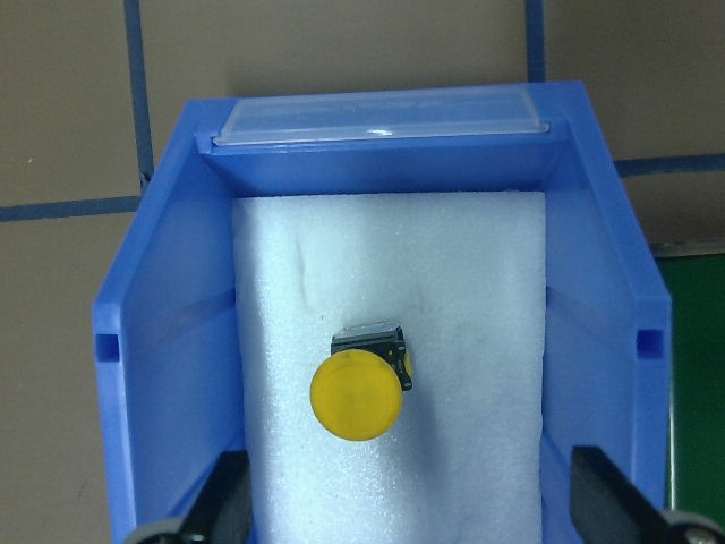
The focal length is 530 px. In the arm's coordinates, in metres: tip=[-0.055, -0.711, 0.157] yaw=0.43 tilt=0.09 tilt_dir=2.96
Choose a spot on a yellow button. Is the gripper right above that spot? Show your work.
Yellow button: at (356, 393)
Where the gripper would land: (407, 405)
Error right in the picture ≈ -0.020 m
Error up in the picture ≈ 0.006 m
Picture right, in the arm's axes = (cos(yaw), sin(yaw)) = (cos(0.43), sin(0.43)) = (0.909, 0.417)
Picture up, in the arm's axes = (-sin(yaw), cos(yaw)) = (-0.417, 0.909)
Move = error right · picture right + error up · picture up = -0.020 · (0.909, 0.417) + 0.006 · (-0.417, 0.909) = (-0.021, -0.003) m
Target = tip + move = (-0.055, -0.711) + (-0.021, -0.003) = (-0.076, -0.714) m
Distance to move = √((-0.021)² + (-0.003)²) = 0.021 m
Lined up (within 0.02 m)? 0.021 ≥ 0.02, so no
